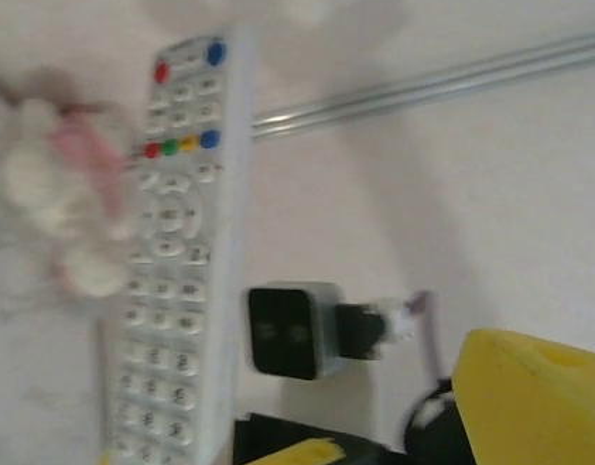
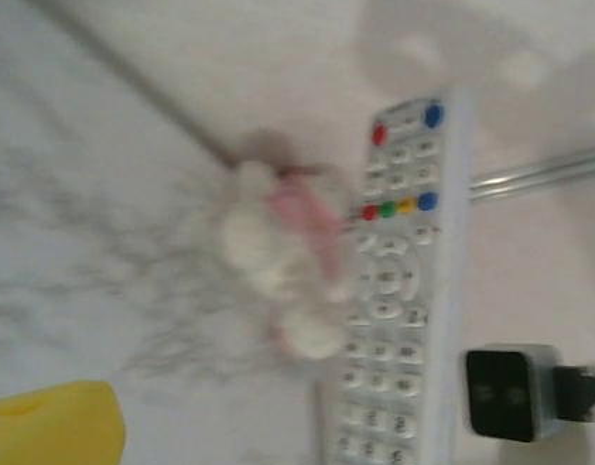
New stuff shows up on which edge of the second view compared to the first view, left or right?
left
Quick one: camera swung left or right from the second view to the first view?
right
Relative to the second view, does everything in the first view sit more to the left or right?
left
